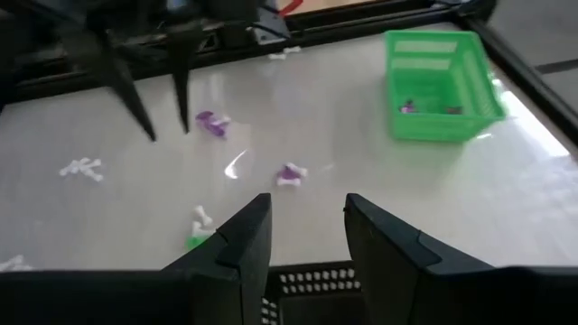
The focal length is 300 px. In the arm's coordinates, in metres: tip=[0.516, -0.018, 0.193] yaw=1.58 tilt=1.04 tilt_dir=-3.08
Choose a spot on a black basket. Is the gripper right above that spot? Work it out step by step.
Black basket: pixel (313, 296)
Going straight down, the gripper lands at: (318, 313)
Error right in the picture: about -0.003 m
Error up in the picture: about 0.013 m
Picture right, in the arm's axes = (cos(yaw), sin(yaw)) = (cos(1.58), sin(1.58)) = (-0.009, 1.000)
Picture up, in the arm's axes = (-sin(yaw), cos(yaw)) = (-1.000, -0.009)
Move = error right * picture right + error up * picture up = -0.003 * (-0.009, 1.000) + 0.013 * (-1.000, -0.009) = (-0.013, -0.003) m
Goal = tip + move = (0.516, -0.018) + (-0.013, -0.003) = (0.503, -0.021) m
Length of the move = sqrt((-0.013)^2 + (-0.003)^2) = 0.013 m
Lined up (within 0.02 m)? 0.013 < 0.02, so yes
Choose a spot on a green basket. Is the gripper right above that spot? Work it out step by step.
Green basket: pixel (438, 71)
Going straight down, the gripper lands at: (318, 313)
Error right in the picture: about 0.187 m
Error up in the picture: about 0.296 m
Picture right, in the arm's axes = (cos(yaw), sin(yaw)) = (cos(1.58), sin(1.58)) = (-0.009, 1.000)
Picture up, in the arm's axes = (-sin(yaw), cos(yaw)) = (-1.000, -0.009)
Move = error right * picture right + error up * picture up = 0.187 * (-0.009, 1.000) + 0.296 * (-1.000, -0.009) = (-0.298, 0.184) m
Goal = tip + move = (0.516, -0.018) + (-0.298, 0.184) = (0.218, 0.166) m
Length of the move = sqrt((-0.298)^2 + 0.184^2) = 0.350 m
Lined up (within 0.02 m)? 0.350 >= 0.02, so no
